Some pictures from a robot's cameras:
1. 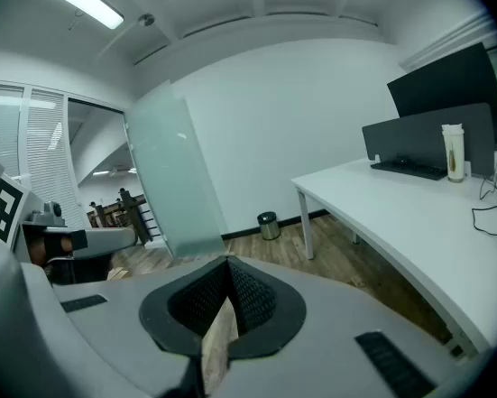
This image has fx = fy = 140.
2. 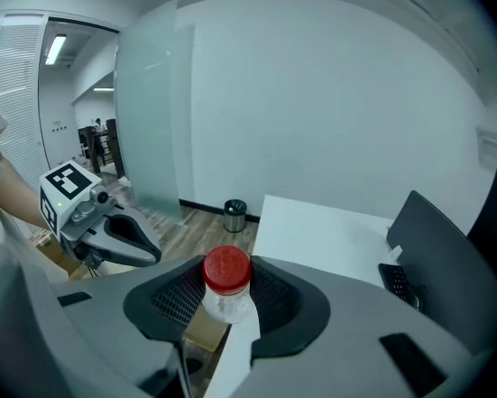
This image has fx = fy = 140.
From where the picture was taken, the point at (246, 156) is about 1.28 m away.
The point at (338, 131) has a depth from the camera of 1.02 m.
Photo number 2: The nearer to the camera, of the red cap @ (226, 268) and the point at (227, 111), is the red cap @ (226, 268).
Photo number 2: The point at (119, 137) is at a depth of 1.11 m.
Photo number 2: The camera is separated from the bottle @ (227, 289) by 0.09 m.
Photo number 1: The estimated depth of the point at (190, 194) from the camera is 1.53 m.
